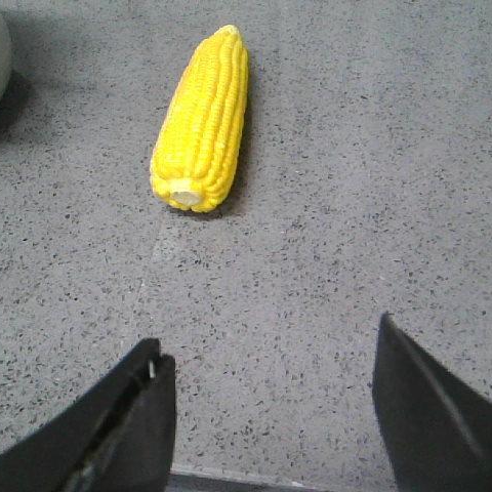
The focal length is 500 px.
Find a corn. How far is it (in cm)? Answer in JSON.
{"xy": [197, 148], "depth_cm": 29.4}
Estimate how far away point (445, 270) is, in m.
0.289
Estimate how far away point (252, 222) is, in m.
0.317
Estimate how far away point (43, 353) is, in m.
0.269
